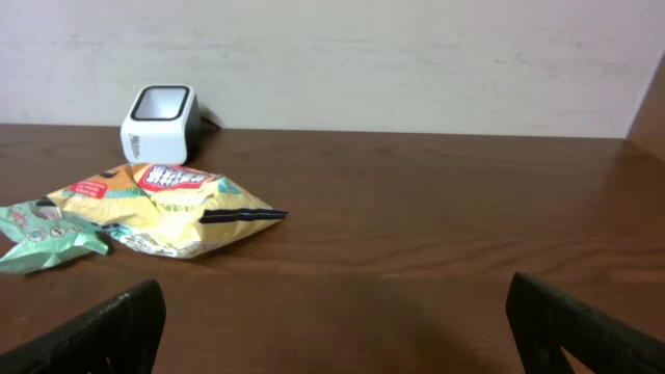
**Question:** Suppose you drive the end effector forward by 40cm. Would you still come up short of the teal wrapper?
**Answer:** no

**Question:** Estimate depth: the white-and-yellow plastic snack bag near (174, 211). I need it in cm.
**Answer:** I'd estimate 32.6cm.

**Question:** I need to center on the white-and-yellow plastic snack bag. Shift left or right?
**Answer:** It's left for the white-and-yellow plastic snack bag.

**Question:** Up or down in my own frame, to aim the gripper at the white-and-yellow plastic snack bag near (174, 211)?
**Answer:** Move the gripper down.

